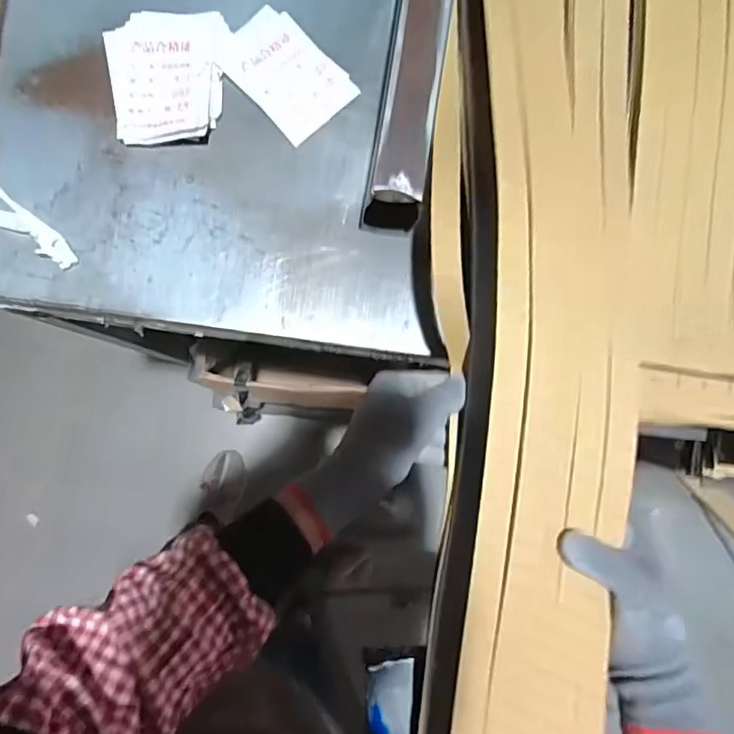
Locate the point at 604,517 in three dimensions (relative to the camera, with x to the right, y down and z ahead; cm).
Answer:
(15.2, 9.8, 39.3)

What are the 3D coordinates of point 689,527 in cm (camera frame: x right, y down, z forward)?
(68.3, 34.5, 131.9)

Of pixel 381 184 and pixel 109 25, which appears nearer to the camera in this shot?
pixel 381 184

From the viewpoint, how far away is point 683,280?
17.41 inches

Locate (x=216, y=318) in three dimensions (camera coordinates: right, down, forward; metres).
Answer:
(-0.133, -0.043, 0.477)

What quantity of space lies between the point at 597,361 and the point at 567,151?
0.150 meters

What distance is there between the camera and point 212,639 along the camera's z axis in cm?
32.1

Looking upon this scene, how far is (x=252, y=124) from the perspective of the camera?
0.491 m

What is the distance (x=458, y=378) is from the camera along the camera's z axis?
0.428 m

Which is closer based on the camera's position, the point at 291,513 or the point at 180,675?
the point at 180,675

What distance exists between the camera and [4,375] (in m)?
1.275

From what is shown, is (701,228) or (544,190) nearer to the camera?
(544,190)

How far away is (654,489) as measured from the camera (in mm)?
1321

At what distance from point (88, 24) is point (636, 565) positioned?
620mm

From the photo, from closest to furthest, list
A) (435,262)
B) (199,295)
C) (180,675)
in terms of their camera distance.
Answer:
(180,675) < (435,262) < (199,295)

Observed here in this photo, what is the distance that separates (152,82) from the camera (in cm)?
48.3

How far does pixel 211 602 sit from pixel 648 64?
488 millimetres

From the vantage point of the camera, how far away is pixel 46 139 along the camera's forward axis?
478 millimetres

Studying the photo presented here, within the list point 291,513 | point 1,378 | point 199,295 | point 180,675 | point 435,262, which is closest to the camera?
point 180,675

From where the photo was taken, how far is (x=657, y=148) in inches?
17.31

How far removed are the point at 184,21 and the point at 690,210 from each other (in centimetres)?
44.9

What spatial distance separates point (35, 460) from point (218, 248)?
1.259 metres

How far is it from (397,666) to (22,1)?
26.77 inches
